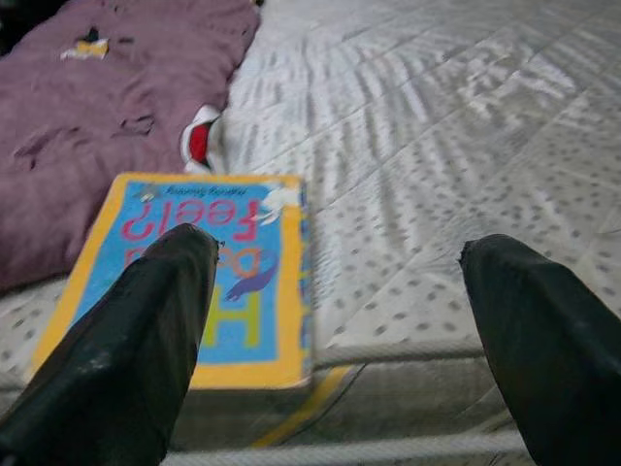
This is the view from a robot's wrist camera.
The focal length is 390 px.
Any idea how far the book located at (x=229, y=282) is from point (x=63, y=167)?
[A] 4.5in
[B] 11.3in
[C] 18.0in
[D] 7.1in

[D] 7.1in

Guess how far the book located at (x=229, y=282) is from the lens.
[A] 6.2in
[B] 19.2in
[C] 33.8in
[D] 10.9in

[D] 10.9in

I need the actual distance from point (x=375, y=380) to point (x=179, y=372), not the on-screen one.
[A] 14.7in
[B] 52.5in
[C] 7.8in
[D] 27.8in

[C] 7.8in

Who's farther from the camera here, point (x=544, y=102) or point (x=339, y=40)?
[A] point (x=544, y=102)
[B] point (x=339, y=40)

[B] point (x=339, y=40)

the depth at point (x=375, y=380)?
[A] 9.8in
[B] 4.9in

[A] 9.8in

